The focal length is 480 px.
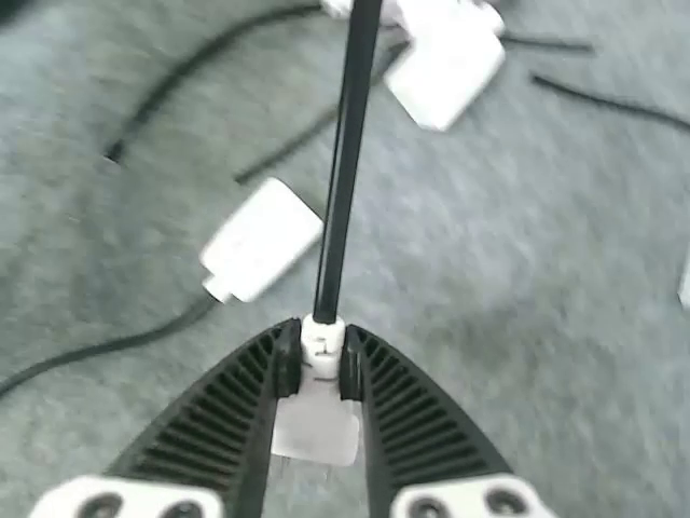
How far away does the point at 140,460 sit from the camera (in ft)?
0.270

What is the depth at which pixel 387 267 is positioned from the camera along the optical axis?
0.230 metres

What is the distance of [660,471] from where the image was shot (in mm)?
233

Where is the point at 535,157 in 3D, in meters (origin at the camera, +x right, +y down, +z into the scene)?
(0.090, -0.051, 0.244)

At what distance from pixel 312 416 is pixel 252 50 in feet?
0.595

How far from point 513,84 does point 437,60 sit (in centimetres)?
4.9

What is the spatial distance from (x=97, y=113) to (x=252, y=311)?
0.115 m

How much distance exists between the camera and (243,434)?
0.091m

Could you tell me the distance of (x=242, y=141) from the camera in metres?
0.229

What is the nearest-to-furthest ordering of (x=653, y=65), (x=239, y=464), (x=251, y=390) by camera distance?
(x=239, y=464)
(x=251, y=390)
(x=653, y=65)

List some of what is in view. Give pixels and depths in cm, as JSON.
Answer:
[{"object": "white outlet socket", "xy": [261, 240], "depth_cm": 22.2}, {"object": "white plug", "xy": [314, 416], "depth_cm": 12.4}, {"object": "grey carpet", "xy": [562, 271], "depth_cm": 23.9}]

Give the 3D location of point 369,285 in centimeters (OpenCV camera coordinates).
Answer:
(0.7, 1.2, 22.9)

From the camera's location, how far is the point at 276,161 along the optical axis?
0.754 feet

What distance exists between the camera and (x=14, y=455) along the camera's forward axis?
0.684 feet

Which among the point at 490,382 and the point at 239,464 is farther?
the point at 490,382

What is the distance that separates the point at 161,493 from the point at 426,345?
16.7cm

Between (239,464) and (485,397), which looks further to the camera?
(485,397)

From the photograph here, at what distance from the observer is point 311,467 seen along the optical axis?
22.0 centimetres
